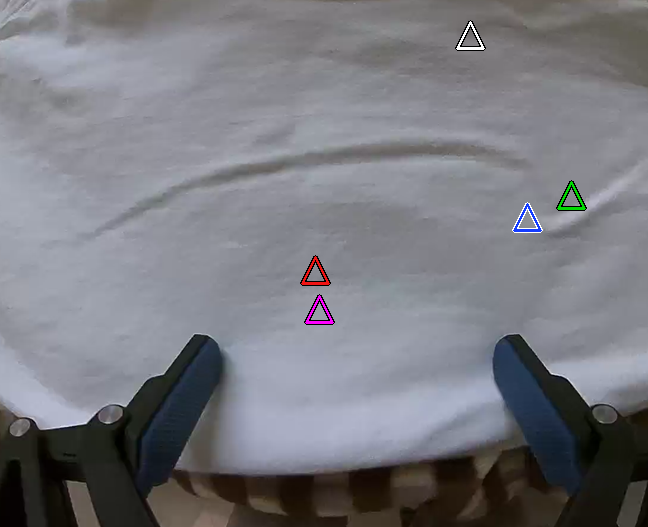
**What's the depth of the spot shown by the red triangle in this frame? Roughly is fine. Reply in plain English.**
Seen from the camera, the spot shown by the red triangle lies at a depth of 5 in.

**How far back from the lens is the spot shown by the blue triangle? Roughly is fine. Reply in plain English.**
From the viewpoint of this photo, the spot shown by the blue triangle is 4 in away.

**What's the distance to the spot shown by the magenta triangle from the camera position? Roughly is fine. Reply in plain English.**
From the lens, the spot shown by the magenta triangle is about 5 in away.

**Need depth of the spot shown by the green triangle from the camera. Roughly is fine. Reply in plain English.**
In camera coordinates, the spot shown by the green triangle has a depth of 4 in.

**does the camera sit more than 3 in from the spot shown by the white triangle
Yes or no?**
yes

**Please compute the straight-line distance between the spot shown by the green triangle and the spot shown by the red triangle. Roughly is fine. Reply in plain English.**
The Euclidean distance from the spot shown by the green triangle to the spot shown by the red triangle measures 4 in.

